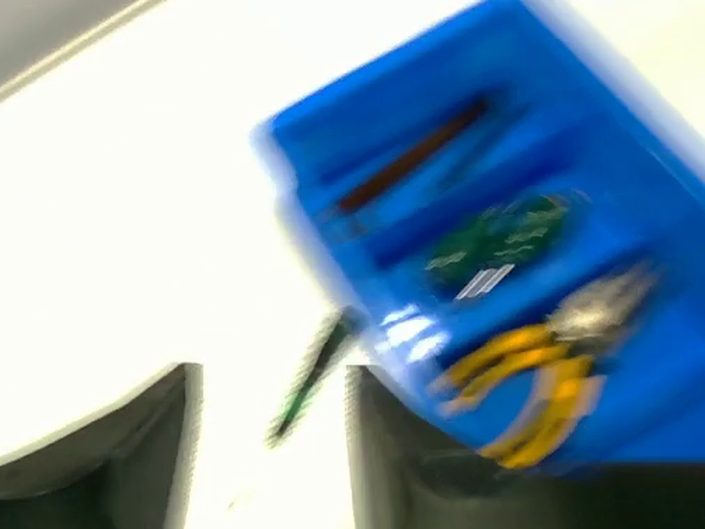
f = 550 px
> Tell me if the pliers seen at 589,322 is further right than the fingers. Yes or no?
yes
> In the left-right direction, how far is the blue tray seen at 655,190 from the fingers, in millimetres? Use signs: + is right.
+227
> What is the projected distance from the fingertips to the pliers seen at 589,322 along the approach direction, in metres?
0.129
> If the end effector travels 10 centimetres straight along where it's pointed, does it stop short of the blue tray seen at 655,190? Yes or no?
yes
